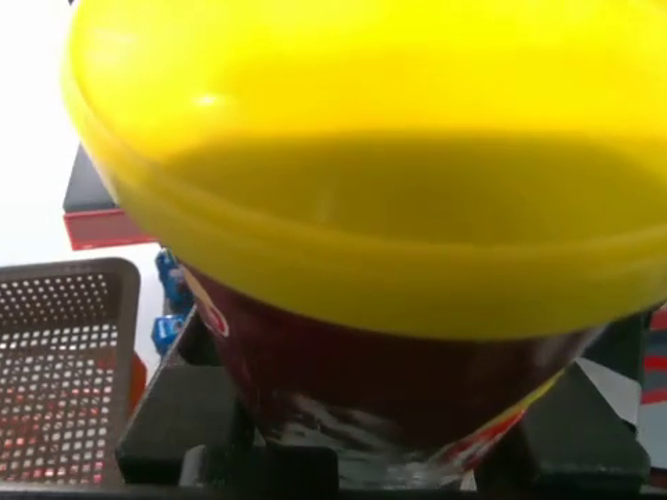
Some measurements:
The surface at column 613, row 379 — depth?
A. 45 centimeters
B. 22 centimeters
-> A
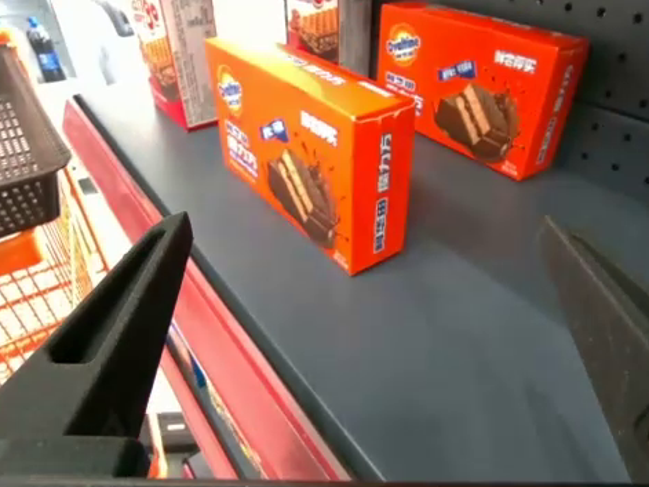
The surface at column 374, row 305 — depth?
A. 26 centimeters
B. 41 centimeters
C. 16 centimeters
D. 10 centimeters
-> A
